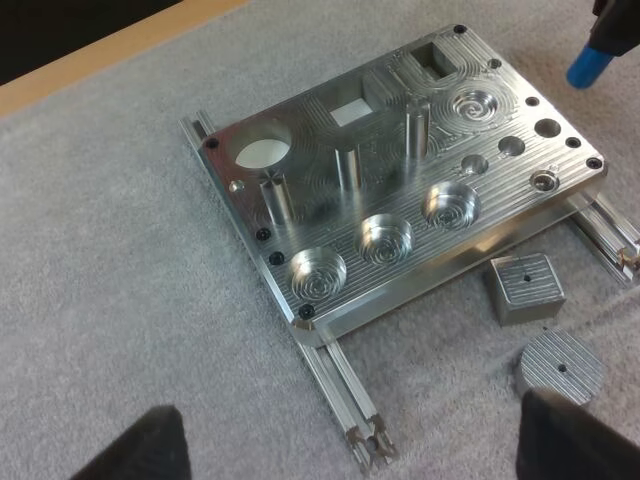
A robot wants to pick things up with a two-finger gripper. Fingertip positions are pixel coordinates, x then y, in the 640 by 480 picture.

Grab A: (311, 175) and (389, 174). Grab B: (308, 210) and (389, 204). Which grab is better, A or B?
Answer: A

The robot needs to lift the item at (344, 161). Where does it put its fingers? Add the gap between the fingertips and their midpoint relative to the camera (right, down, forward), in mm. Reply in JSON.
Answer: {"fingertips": [[323, 176], [375, 169]], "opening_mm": 36, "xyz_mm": [12, -54, 423]}

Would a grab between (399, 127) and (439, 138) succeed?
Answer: Yes

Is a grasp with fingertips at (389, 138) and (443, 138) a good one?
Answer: Yes

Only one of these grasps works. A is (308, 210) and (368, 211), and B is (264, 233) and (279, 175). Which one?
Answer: B

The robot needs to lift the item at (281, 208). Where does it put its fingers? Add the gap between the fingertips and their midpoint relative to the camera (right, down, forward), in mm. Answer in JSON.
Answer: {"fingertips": [[253, 213], [306, 196]], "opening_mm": 38, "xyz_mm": [-36, -31, 413]}

